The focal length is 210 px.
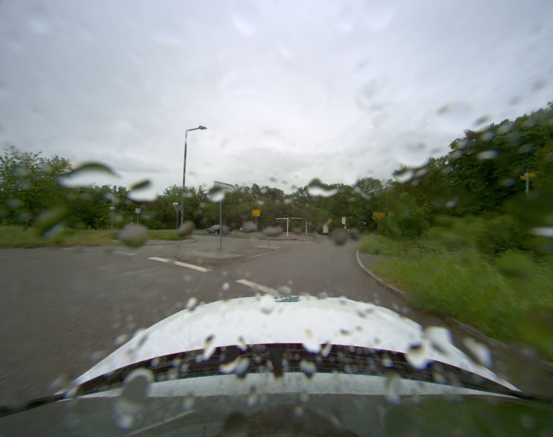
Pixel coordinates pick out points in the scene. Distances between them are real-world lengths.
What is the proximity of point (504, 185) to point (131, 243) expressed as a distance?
39666 millimetres

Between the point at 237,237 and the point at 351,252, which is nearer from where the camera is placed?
the point at 351,252

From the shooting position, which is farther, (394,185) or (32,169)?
(32,169)

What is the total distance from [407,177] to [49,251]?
21.1 meters

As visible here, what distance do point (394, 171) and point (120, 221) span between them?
39666 mm

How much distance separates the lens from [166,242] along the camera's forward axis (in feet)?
41.5

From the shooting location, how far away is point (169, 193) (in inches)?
2044

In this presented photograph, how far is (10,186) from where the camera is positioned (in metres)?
15.8

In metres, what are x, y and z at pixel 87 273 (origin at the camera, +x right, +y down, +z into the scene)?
(-5.01, 1.43, 5.38)

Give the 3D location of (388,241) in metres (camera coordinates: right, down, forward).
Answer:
(6.47, 1.45, 12.37)

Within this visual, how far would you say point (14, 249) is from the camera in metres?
8.81

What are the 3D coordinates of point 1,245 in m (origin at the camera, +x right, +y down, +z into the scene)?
(-12.87, 1.26, 9.55)

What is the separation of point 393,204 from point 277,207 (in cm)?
2638

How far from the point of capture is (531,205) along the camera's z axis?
7.60 m

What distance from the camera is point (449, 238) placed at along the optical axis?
12933 mm

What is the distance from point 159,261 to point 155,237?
9569 mm

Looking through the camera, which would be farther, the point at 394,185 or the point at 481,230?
the point at 394,185

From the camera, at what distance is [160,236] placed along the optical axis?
15.2 meters

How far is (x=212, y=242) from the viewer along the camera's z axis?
14466mm

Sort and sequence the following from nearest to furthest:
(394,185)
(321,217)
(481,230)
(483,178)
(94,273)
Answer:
(94,273) → (481,230) → (394,185) → (483,178) → (321,217)

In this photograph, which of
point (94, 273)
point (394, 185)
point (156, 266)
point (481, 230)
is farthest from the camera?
point (394, 185)

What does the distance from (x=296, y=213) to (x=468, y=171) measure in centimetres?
2671

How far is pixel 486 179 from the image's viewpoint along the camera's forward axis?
26.8m
